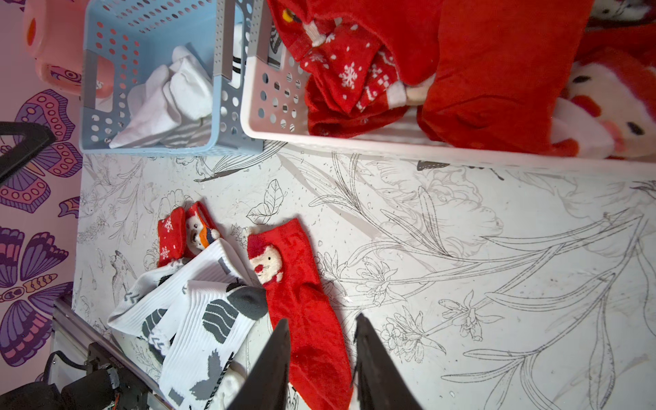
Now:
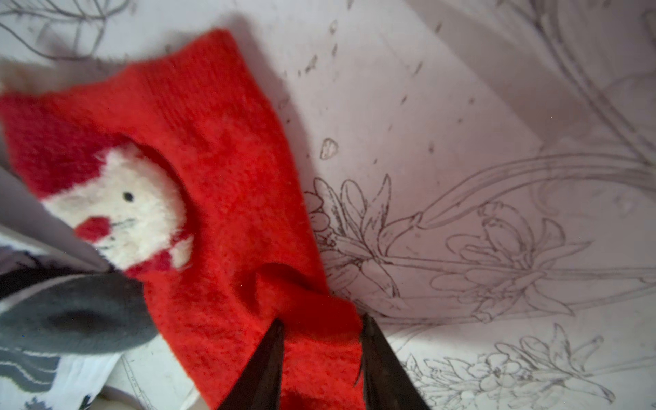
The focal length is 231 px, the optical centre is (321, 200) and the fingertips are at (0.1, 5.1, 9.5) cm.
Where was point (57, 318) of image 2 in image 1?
[244, 296]
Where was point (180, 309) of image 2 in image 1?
[276, 299]
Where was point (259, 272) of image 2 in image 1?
[302, 285]
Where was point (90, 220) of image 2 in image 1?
[258, 265]
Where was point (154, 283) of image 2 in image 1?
[270, 289]
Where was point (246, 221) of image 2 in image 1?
[298, 265]
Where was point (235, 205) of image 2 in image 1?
[295, 260]
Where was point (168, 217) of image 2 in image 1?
[277, 264]
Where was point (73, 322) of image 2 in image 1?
[247, 298]
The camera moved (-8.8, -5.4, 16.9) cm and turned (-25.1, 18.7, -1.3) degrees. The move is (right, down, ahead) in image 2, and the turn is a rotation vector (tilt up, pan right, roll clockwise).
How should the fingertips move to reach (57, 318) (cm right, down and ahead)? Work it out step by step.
Same point in image 1: (244, 296)
Lens distortion: small, but non-square pixels can throw off triangulation
Depth ≈ 8.3 cm
Right of the camera ≈ -9.6 cm
Down from the camera ≈ 4.0 cm
From the fingertips = (right, down, depth) - fingertips = (-9.6, 4.0, 8.3) - (0.1, 5.1, 9.5) = (-9.7, -1.1, -1.2) cm
Would closing now pinch that exact spot? no
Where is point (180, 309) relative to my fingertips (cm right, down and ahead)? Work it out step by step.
Same point in image 1: (276, 299)
Lens distortion: small, but non-square pixels can throw off triangulation
Depth ≈ 9.2 cm
Right of the camera ≈ -5.6 cm
Down from the camera ≈ 4.0 cm
From the fingertips = (right, down, depth) - fingertips = (-5.6, 4.0, 9.2) - (0.1, 5.1, 9.5) = (-5.7, -1.1, -0.3) cm
Would closing now pinch that exact spot? no
